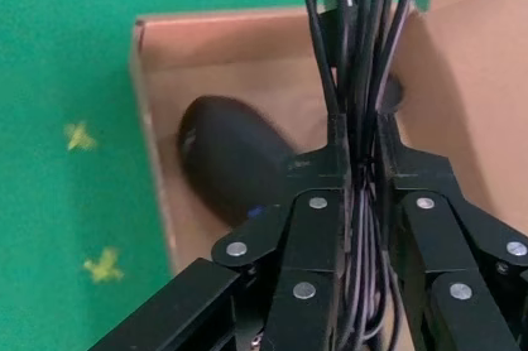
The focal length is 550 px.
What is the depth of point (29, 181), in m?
0.29
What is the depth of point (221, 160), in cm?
30.2
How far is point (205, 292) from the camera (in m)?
0.09
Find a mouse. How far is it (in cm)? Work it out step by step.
Pixel: (229, 155)
Edges: (195, 192), (268, 120)
Apparent size = √((268 − 195)² + (192 − 120)²) = 103 px
Real size ≈ 5.8 cm
Distance from the camera = focal length × real size / apparent size = 550 × 5.8 / 103 = 31.0 cm
